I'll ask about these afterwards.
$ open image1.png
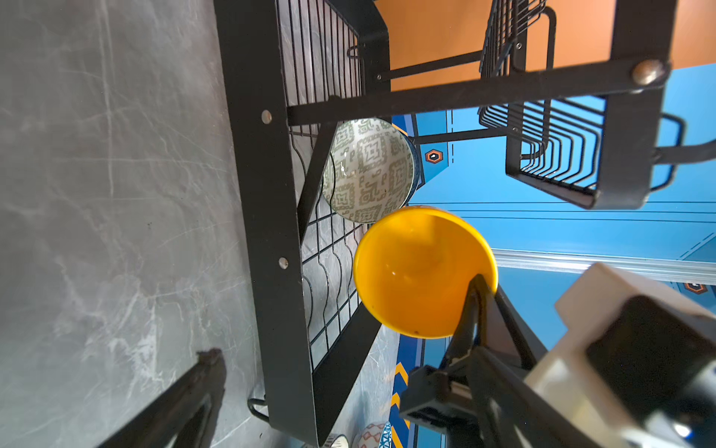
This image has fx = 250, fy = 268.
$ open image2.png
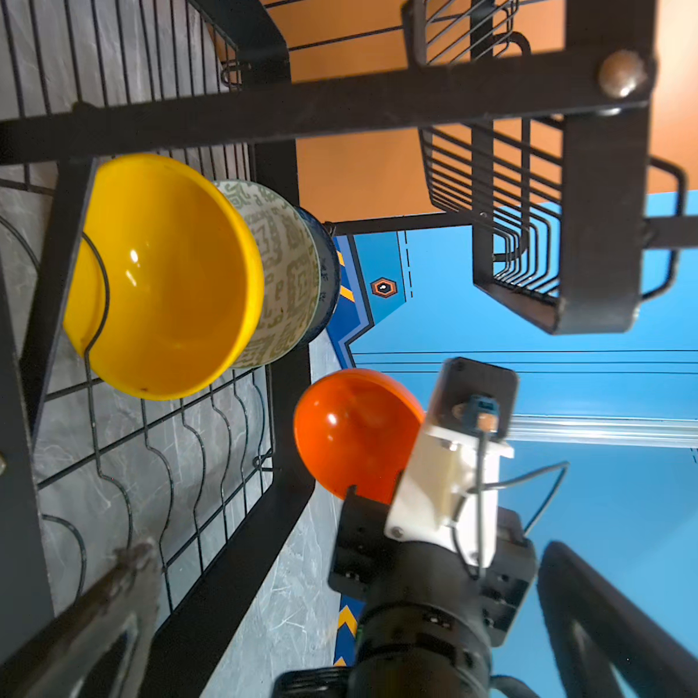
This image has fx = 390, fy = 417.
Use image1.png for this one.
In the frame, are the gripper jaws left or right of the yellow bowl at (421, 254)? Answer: left
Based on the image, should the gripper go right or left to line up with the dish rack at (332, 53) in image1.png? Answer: left
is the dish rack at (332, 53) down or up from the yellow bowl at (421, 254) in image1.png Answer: up
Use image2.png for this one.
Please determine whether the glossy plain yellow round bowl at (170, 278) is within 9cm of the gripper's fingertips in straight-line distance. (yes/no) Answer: no
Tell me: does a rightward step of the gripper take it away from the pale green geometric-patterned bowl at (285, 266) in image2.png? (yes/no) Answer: yes
